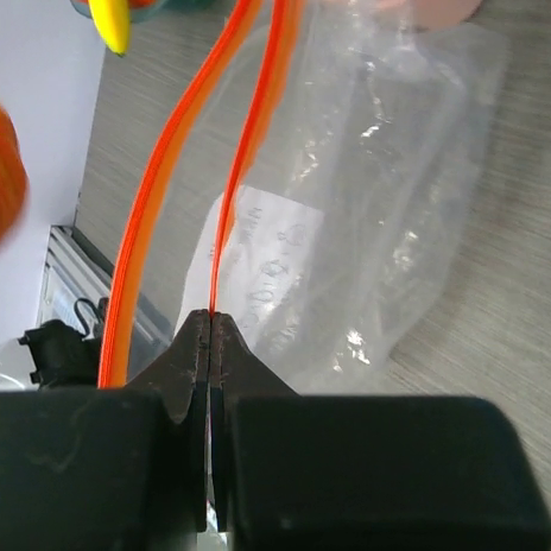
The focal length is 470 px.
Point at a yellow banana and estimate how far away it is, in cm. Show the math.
Pixel: (109, 10)
Opposite edges: (94, 19), (129, 15)
Apparent size = sqrt((129 - 94)**2 + (19 - 15)**2) = 35 px
True size ~ 3.3 cm
Distance = focal length * true size / apparent size = 470 * 3.3 / 35 = 44.3 cm
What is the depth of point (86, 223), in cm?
71.8
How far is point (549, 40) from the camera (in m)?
0.266
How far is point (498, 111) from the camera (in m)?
0.287
